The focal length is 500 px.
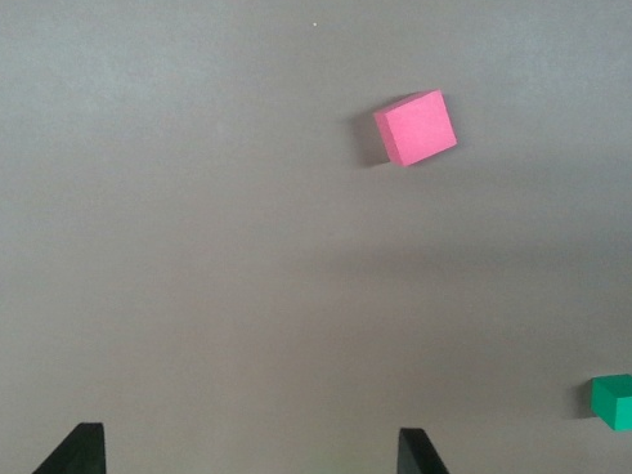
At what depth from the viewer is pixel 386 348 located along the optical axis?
25.41 inches

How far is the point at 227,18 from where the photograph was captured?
1.763 ft

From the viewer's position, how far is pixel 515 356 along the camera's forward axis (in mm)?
663

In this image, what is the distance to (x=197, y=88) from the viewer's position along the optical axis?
551 millimetres

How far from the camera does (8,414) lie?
626 mm

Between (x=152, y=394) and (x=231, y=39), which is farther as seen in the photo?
(x=152, y=394)

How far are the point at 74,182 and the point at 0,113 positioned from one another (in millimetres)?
105

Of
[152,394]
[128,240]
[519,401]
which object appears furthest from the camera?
[519,401]

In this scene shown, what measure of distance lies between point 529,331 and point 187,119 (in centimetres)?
50.1

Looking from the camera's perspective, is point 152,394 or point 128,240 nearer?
point 128,240

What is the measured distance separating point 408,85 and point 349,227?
0.171m

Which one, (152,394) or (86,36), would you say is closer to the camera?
(86,36)

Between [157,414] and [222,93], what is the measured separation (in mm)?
419

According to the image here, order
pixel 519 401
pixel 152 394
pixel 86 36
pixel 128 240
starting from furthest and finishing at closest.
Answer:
pixel 519 401, pixel 152 394, pixel 128 240, pixel 86 36

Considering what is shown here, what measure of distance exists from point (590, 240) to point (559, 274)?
55mm

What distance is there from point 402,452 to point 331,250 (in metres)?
0.458

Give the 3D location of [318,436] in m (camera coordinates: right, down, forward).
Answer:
(0.003, 0.272, 0.668)

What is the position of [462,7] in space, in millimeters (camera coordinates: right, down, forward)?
(155, -244, 555)

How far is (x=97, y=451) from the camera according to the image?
13.8 centimetres

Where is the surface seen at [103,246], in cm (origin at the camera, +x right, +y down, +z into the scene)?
(-25.5, 1.1, 58.4)

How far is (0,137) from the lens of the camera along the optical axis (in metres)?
0.545

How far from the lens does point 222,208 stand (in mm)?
585

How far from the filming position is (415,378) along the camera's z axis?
2.162 ft
